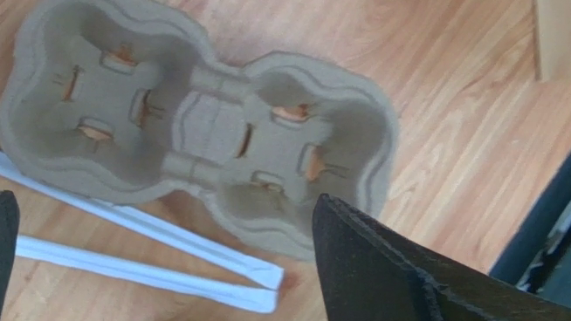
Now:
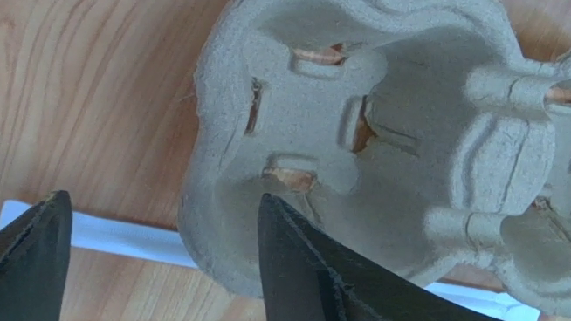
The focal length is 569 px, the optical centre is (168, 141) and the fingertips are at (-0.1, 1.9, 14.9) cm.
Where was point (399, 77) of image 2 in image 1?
[167, 78]
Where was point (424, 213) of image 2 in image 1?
[163, 157]
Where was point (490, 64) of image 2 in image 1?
[199, 62]
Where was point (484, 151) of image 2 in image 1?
[191, 113]
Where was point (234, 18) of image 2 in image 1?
[39, 6]
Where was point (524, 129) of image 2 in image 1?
[217, 104]
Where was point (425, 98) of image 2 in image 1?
[173, 86]
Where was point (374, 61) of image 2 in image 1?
[156, 69]
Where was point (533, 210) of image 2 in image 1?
[262, 188]
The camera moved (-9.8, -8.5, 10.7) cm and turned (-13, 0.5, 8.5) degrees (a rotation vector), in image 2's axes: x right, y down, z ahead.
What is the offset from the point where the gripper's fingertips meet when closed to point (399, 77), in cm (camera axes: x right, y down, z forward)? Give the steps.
In image 1: (167, 78)
Lens distortion: small
With the camera's turn undone = (167, 78) rotated by (13, -0.5, -8.5) degrees = (142, -57)
Shift in x = 142 - 399 = -257 px
Pixels from centre = 142 - 168 = -26 px
Depth = (focal length * move right - pixels from centre * move ahead) / shift = (569 * (-9.8) - (-26) * 10.7) / (-257) = (-5576.2 - (-278.2)) / (-257) = -5298 / (-257) = 20.6 cm
Right of the camera = (x - centre x) * depth / focal length = (399 - 168) * 20.6 / 569 = 8.4 cm
Down from the camera = (y - centre y) * depth / focal length = (77 - 141) * 20.6 / 569 = -2.3 cm
Offset = (right, down, depth) - fingertips = (8.4, -2.3, 20.6) - (-0.1, 1.9, 14.9) = (8.5, -4.2, 5.7) cm
Would the fingertips close on that exact spot? no
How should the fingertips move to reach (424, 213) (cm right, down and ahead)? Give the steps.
In image 1: (163, 157)
Lens distortion: small
With the camera's turn undone = (163, 157) rotated by (13, -0.5, -8.5) degrees = (151, 28)
Shift in x = 151 - 424 = -273 px
Pixels from centre = 151 - 168 = -17 px
Depth = (focal length * move right - pixels from centre * move ahead) / shift = (569 * (-9.8) - (-17) * 10.7) / (-273) = (-5576.2 - (-181.9)) / (-273) = -5394.3 / (-273) = 19.8 cm
Right of the camera = (x - centre x) * depth / focal length = (424 - 168) * 19.8 / 569 = 8.9 cm
Down from the camera = (y - centre y) * depth / focal length = (213 - 141) * 19.8 / 569 = 2.5 cm
Offset = (right, down, depth) - fingertips = (8.9, 2.5, 19.8) - (-0.1, 1.9, 14.9) = (9.0, 0.6, 4.9) cm
Would the fingertips close on that exact spot? no
